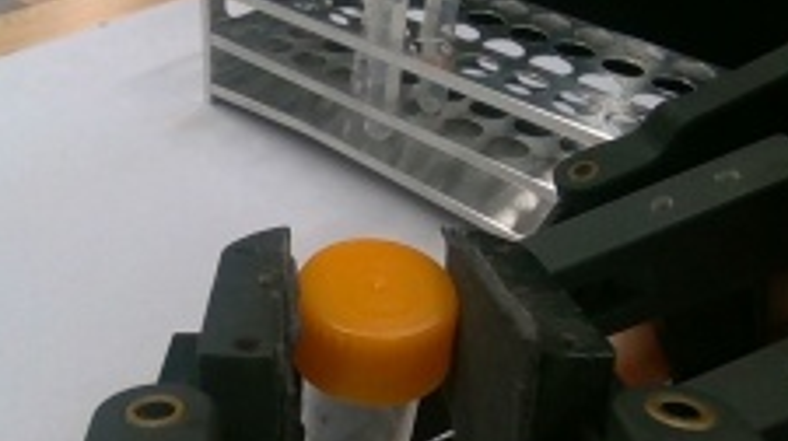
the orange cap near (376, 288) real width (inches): 0.7
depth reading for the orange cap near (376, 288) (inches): 3.8
